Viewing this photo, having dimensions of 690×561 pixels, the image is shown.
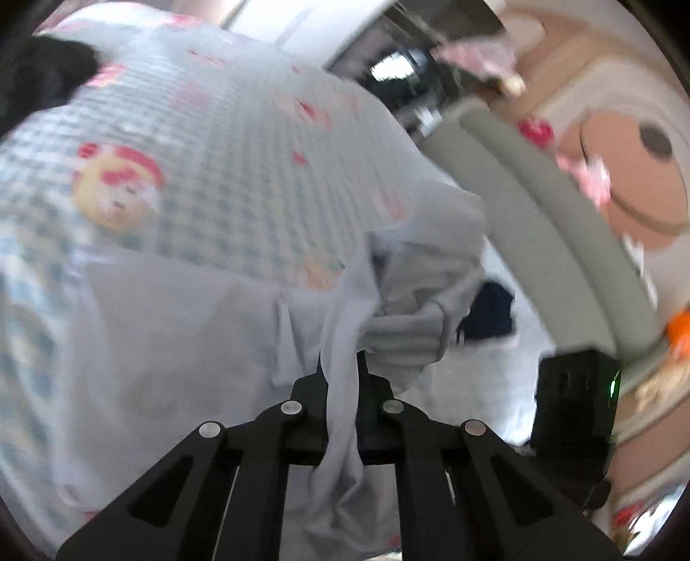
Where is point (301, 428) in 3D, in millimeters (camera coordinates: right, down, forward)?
(-11, 42, 70)

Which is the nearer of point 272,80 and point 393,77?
point 272,80

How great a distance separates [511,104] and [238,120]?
1571mm

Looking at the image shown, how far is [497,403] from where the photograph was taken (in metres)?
0.362

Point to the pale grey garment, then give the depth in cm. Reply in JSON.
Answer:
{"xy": [181, 345], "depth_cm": 14.7}

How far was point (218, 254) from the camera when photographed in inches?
9.18

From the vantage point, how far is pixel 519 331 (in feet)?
1.586

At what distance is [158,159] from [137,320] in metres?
0.214

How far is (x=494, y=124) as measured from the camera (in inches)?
40.71

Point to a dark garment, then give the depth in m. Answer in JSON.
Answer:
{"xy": [492, 311], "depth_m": 0.442}

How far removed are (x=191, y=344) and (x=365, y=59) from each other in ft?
7.097

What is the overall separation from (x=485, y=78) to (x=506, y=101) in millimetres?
237

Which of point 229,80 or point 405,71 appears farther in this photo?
point 405,71

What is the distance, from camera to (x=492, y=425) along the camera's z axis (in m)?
0.338

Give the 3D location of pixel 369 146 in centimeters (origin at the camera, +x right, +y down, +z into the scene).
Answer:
(9.2, -42.3, 73.1)

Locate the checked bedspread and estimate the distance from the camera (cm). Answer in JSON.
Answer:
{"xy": [242, 164], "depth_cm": 33.0}

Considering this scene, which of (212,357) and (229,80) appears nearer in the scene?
(212,357)

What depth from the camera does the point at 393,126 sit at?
36.78 inches

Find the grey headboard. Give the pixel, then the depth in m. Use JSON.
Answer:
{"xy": [539, 207], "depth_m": 0.807}

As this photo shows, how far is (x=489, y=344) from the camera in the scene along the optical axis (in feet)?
1.401

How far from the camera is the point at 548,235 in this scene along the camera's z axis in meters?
0.732
